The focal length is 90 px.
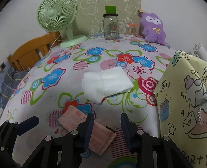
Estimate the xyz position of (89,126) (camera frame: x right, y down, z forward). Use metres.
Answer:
(-0.016, 0.046, 0.089)

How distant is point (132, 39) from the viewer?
406 mm

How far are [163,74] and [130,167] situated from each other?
5.43 inches

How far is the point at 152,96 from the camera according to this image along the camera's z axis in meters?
0.151

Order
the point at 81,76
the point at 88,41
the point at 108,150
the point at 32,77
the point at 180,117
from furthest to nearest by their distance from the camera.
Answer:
1. the point at 88,41
2. the point at 32,77
3. the point at 81,76
4. the point at 108,150
5. the point at 180,117

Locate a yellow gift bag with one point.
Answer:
(192, 104)

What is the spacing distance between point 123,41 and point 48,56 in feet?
1.252

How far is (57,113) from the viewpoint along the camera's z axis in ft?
0.480

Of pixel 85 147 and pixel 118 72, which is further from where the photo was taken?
pixel 118 72

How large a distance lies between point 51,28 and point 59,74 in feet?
0.936

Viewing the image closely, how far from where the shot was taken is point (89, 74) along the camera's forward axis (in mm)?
178

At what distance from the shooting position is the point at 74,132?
7.2 cm

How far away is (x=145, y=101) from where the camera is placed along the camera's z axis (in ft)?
0.478

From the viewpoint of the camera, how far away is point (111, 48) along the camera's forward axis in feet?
1.063

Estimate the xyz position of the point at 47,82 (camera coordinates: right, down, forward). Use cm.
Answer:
(-16.2, -0.8, 22.1)

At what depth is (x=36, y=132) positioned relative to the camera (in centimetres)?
11.8

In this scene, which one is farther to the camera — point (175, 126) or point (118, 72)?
point (118, 72)

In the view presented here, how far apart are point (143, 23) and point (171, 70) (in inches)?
17.41
